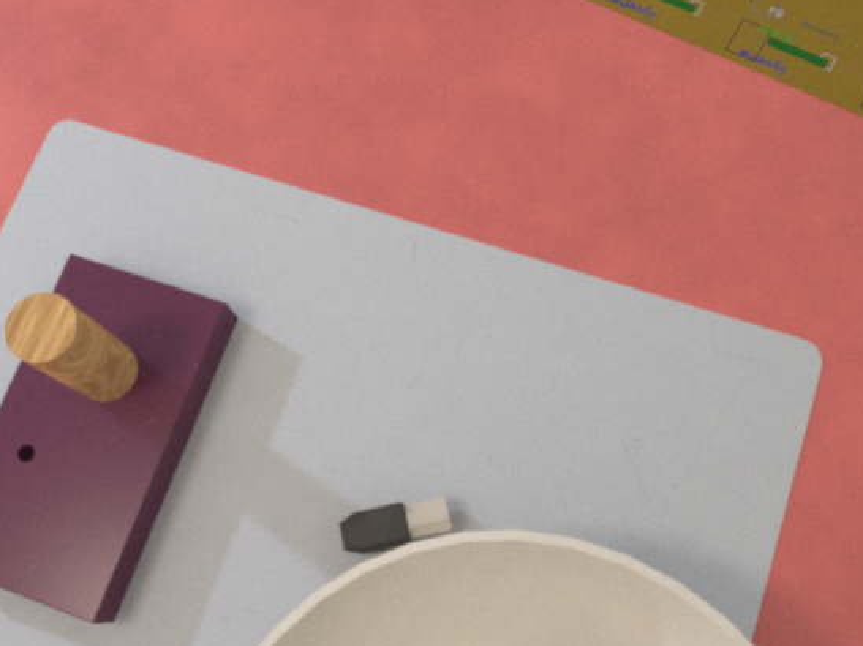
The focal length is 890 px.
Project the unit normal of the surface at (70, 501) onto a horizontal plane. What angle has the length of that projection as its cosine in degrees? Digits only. 90
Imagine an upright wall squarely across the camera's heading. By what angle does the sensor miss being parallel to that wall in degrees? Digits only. 72
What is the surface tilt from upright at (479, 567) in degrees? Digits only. 29
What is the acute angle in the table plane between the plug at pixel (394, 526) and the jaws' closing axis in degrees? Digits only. 12
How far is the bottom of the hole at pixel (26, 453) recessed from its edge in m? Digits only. 0.008
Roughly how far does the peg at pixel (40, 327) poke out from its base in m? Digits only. 0.052
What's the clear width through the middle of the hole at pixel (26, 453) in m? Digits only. 0.007
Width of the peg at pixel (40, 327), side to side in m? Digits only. 0.023
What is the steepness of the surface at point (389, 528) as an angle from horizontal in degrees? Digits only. 0
